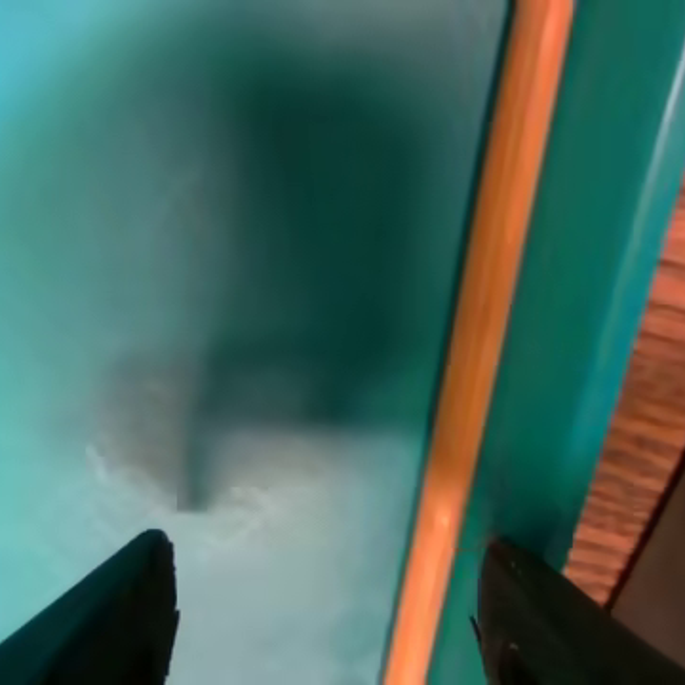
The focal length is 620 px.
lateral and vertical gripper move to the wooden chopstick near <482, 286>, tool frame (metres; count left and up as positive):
-0.023, 0.041
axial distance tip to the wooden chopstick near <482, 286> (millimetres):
13
